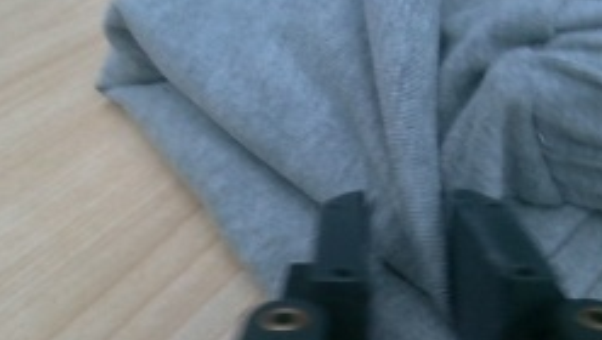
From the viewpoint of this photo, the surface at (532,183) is 105 millimeters away.
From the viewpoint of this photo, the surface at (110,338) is 124 millimeters away.
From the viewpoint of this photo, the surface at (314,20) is 126 millimeters away.
